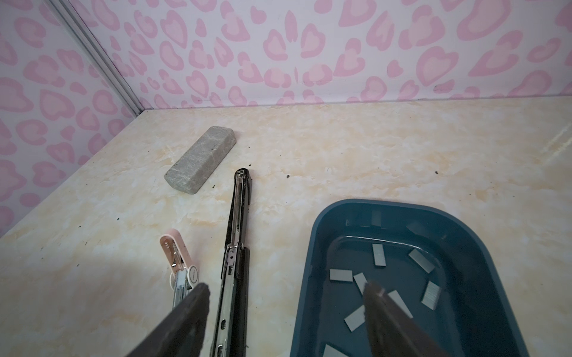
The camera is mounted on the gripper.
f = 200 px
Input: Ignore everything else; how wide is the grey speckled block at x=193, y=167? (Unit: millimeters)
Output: 71 mm or so.
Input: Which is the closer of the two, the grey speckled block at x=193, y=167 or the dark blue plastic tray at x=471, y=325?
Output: The dark blue plastic tray is closer.
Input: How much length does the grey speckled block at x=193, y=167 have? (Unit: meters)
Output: Somewhere around 0.162 m.
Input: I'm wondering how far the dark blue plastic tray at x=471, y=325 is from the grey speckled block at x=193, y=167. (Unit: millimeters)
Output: Roughly 432 mm in a straight line.
